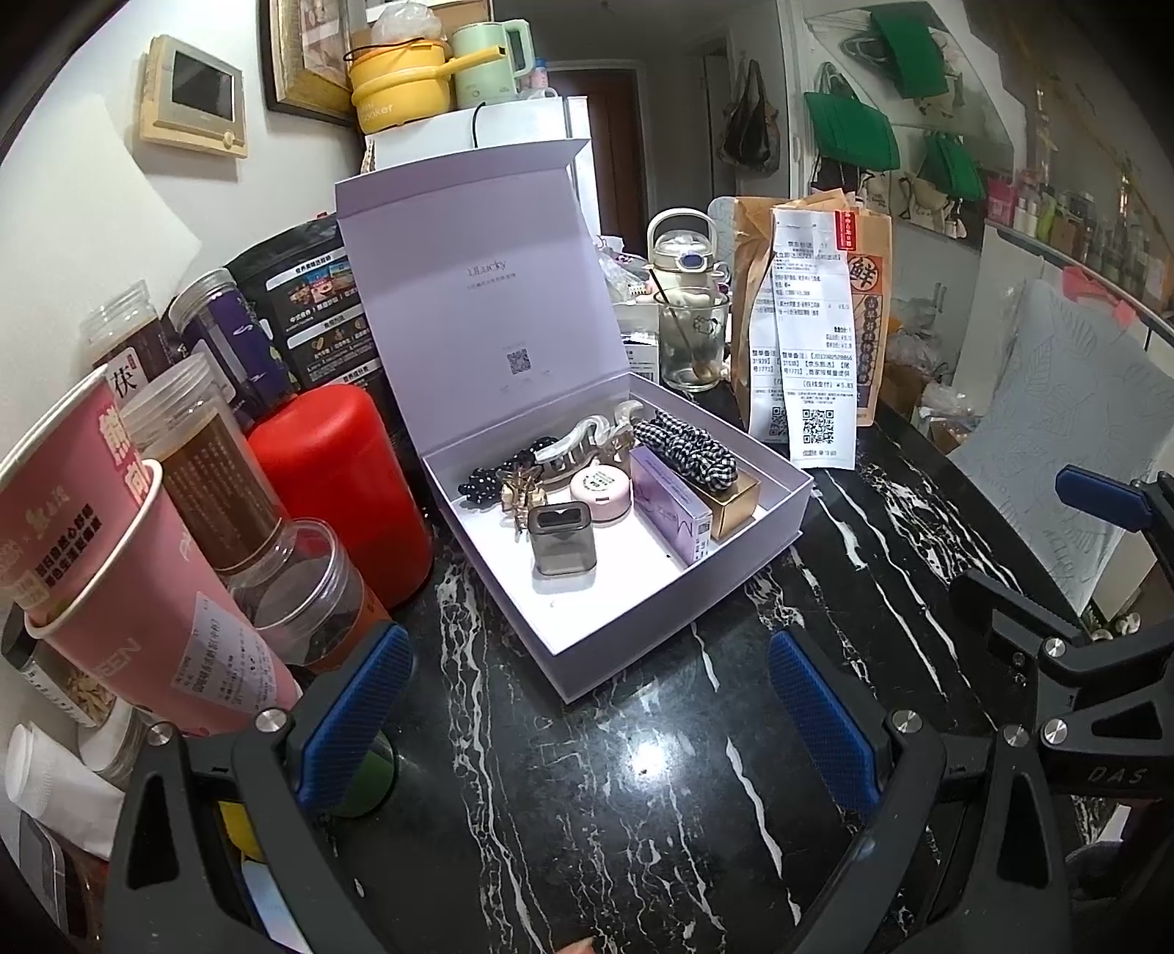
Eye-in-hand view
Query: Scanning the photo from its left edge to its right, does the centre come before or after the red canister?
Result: after
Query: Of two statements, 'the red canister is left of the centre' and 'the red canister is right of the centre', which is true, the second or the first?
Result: the first
